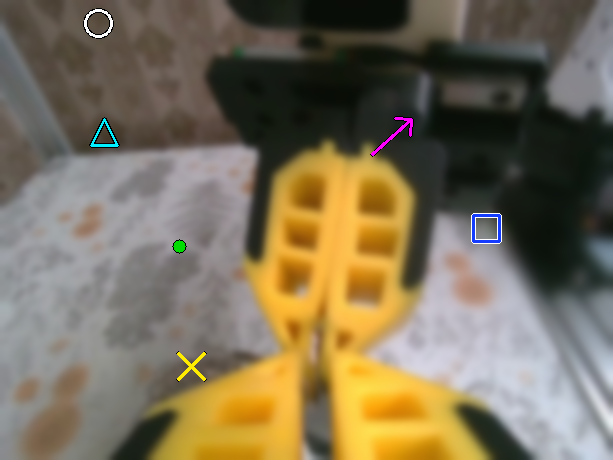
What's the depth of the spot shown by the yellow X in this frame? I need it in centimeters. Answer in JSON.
{"estimate_cm": 34.1}
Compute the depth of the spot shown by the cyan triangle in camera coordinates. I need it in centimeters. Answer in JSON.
{"estimate_cm": 71.6}
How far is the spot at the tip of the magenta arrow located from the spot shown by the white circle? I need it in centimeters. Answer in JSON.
{"estimate_cm": 67.8}
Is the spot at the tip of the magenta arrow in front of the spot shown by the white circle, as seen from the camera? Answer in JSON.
{"estimate": true}
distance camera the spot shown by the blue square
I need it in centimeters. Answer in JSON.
{"estimate_cm": 44.9}
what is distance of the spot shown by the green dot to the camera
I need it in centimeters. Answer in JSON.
{"estimate_cm": 47.0}
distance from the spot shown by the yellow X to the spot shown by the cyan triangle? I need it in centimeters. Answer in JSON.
{"estimate_cm": 56.7}
